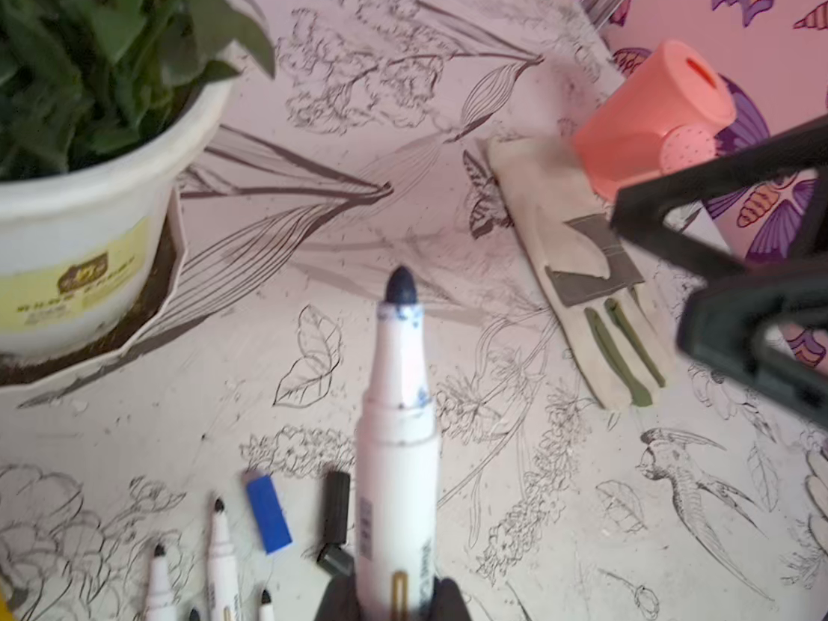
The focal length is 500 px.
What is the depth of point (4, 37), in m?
0.138
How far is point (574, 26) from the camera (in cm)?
68.1
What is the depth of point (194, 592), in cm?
23.5
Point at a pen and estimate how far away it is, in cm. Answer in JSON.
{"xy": [386, 593], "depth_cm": 7.4}
